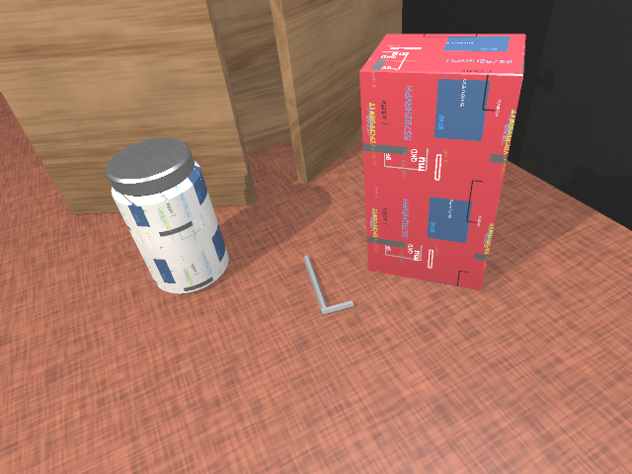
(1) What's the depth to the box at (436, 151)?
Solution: 29.9 centimetres.
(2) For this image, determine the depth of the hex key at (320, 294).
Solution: 37.5 centimetres.
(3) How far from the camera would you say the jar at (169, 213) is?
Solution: 33.9 centimetres.
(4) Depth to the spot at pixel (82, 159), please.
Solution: 46.2 centimetres.
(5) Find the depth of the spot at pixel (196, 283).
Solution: 38.9 centimetres.
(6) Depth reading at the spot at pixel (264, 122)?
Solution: 61.0 centimetres.
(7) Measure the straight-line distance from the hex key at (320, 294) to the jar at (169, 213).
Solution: 13.8 centimetres.
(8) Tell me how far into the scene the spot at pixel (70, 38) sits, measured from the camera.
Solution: 38.2 centimetres.
